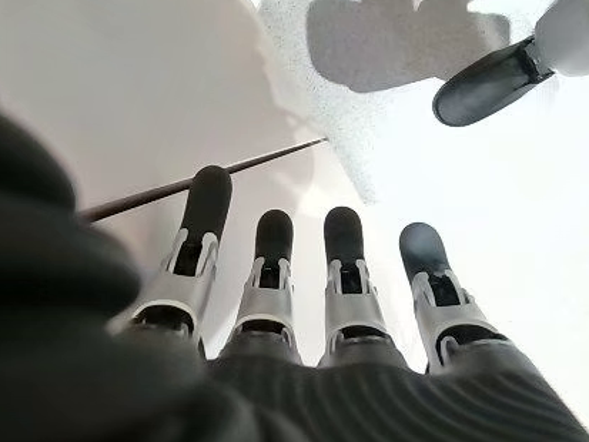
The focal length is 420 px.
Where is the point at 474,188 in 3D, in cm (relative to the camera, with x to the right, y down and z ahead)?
(23.0, -4.1, 56.1)

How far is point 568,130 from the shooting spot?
53.2 cm

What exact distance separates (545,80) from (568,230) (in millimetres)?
186

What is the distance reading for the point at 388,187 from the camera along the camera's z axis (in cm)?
57.8

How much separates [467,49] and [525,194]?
19.4cm

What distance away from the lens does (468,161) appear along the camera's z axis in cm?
55.7

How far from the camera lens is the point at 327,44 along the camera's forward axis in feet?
1.831

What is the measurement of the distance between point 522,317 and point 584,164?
206 mm

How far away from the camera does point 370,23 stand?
1.791 feet

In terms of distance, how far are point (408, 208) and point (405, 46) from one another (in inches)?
8.08

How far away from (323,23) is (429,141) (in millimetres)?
205

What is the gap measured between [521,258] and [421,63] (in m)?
0.282

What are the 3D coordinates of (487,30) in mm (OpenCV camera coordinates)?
(229, -228, 528)

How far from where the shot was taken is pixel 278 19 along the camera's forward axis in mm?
562

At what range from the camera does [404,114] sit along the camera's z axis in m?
0.559

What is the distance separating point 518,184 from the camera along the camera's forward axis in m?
0.552

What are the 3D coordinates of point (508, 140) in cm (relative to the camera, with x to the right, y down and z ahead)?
(26.4, -10.0, 54.5)

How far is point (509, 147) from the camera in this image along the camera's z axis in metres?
0.546
